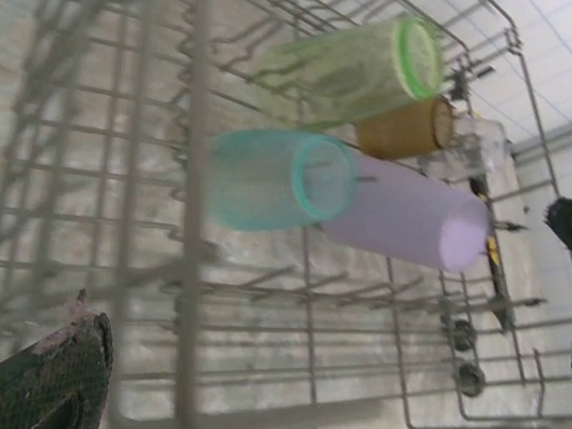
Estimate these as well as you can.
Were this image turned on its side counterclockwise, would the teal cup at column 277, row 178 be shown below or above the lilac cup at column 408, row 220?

Below

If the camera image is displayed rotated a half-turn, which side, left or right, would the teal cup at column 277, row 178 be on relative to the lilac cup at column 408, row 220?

Right

